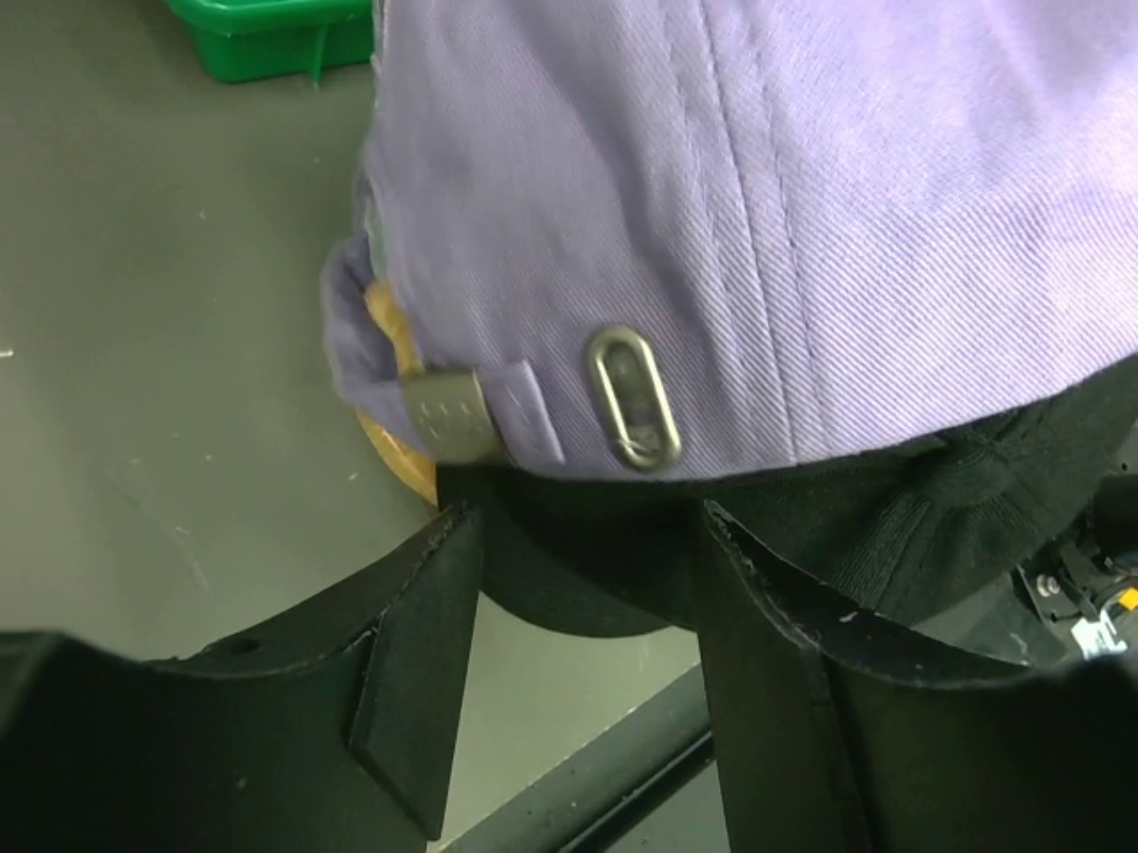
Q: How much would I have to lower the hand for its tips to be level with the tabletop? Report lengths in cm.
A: 14.7 centimetres
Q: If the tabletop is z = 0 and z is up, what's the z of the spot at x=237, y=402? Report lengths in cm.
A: 0.0 centimetres
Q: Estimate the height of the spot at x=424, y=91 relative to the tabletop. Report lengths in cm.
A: 17.7 centimetres
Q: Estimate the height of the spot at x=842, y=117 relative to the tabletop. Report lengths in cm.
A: 22.7 centimetres
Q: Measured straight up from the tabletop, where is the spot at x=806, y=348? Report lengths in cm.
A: 21.5 centimetres
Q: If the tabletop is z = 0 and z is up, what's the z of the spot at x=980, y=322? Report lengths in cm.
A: 22.7 centimetres
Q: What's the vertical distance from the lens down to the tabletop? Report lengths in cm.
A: 28.1 centimetres
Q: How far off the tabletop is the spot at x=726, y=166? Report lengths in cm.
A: 21.7 centimetres
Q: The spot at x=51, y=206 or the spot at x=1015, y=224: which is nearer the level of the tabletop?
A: the spot at x=51, y=206
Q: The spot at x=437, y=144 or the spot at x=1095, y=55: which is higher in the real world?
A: the spot at x=1095, y=55
